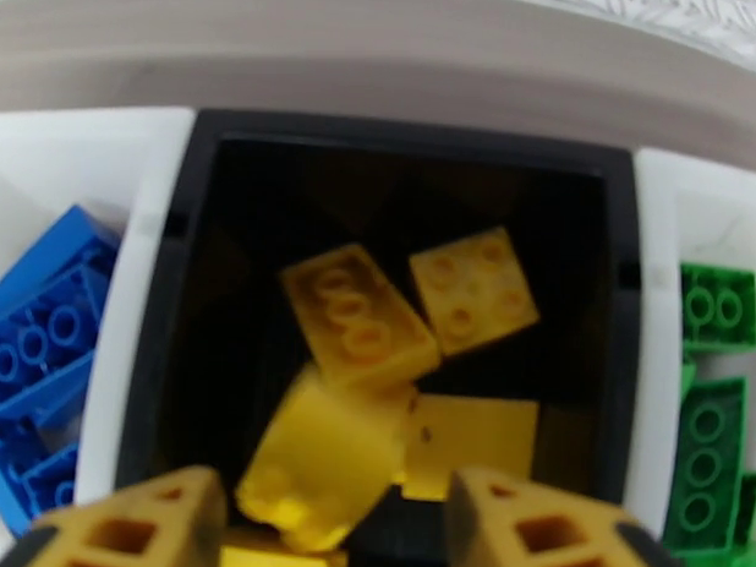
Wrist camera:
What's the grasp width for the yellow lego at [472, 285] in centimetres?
Best guess: 3.1 centimetres.

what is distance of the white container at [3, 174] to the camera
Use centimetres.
Maybe 17.8 centimetres.

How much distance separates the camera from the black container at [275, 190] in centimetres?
The black container at [275, 190] sits about 15.0 centimetres away.

